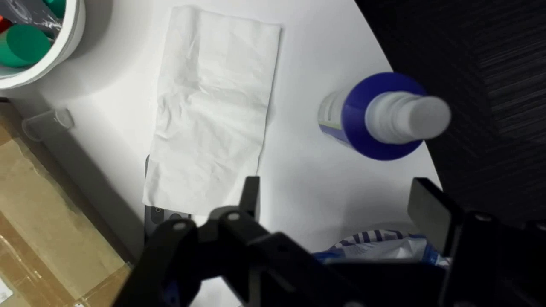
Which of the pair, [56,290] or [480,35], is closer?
[56,290]

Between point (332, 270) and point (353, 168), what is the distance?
246 mm

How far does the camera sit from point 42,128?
0.306m

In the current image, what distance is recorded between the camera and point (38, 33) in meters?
0.259

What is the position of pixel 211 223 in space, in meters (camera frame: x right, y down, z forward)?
(-0.025, 0.027, 0.121)

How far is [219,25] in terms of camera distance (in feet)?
0.992

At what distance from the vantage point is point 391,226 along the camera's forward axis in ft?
1.071

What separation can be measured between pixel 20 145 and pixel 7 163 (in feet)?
0.056

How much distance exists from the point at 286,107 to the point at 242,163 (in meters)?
0.073

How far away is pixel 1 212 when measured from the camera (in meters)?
0.250

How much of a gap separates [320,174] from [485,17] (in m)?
1.005

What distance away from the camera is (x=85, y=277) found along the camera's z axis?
0.865 feet

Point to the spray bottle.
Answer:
(384,116)

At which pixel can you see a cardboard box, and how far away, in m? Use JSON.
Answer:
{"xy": [51, 204], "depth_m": 0.261}

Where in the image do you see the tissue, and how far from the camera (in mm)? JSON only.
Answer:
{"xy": [213, 111], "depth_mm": 311}

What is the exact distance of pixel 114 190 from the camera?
0.325m

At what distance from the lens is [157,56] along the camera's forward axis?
308 mm

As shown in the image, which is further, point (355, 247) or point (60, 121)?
point (60, 121)

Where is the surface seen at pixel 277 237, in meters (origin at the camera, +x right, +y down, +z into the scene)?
(0.001, 0.026, 0.099)
